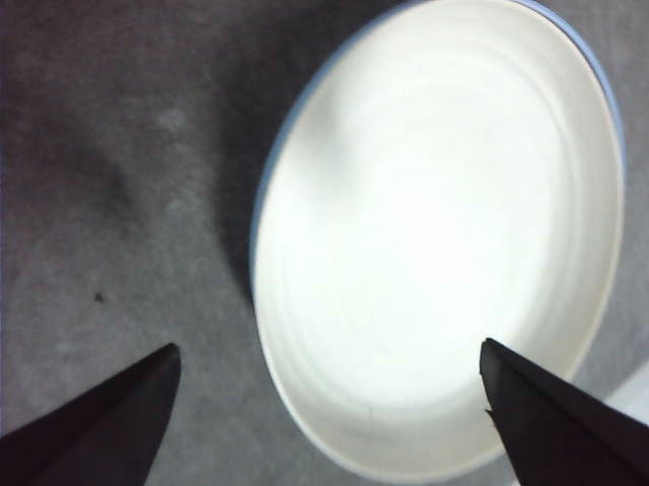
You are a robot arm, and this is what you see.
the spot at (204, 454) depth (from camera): 20.2 cm
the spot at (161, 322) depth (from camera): 17.9 cm
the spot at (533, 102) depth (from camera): 21.2 cm
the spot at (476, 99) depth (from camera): 20.1 cm
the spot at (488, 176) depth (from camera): 21.8 cm
